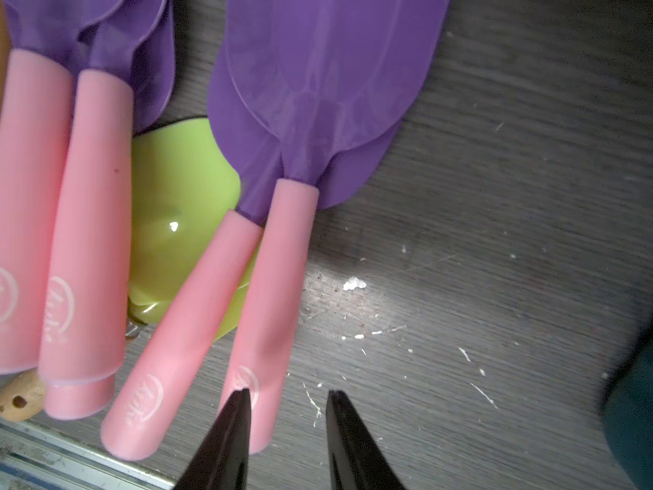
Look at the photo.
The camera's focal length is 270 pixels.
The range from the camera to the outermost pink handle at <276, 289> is 3.8 in.
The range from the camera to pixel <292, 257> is 3.9 in.
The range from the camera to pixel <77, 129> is 3.3 in.
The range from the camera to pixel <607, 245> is 4.9 in.
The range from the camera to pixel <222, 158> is 4.4 in.
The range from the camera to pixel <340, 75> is 3.6 in.
